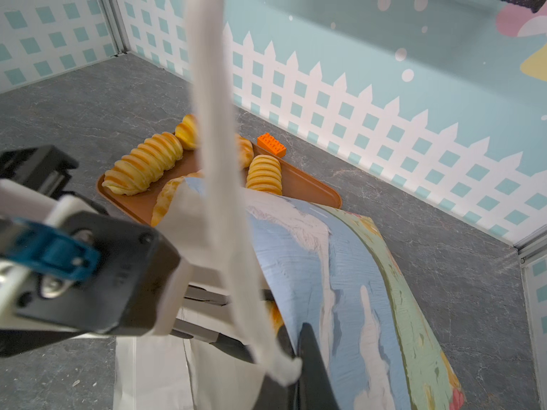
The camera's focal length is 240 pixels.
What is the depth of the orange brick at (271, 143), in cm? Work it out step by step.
True span ≈ 7.1 cm
Edge pixels: (258, 136), (286, 152)
Span in pixels = √((286 − 258)² + (152 − 136)²) = 32 px
Depth = focal length × true span / span in pixels = 240 × 7.1 / 32 = 53.2 cm
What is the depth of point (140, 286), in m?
0.081
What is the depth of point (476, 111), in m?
0.435
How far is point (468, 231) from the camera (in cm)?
51.2
